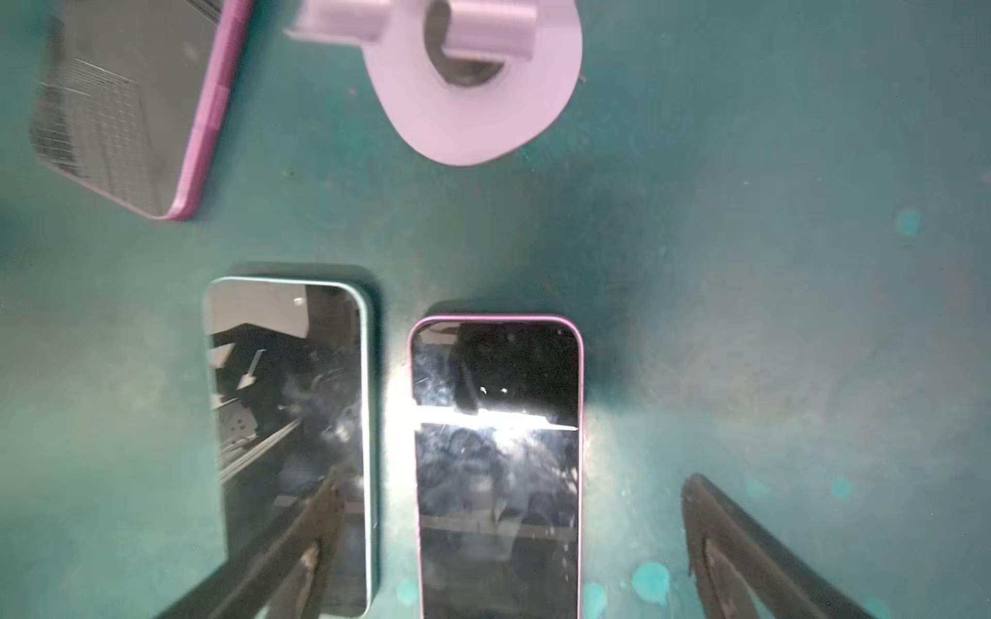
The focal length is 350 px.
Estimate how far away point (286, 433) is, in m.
0.153
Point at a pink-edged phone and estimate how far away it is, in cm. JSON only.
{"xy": [496, 455], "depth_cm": 14.8}
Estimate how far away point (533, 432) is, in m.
0.145
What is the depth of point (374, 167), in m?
0.145
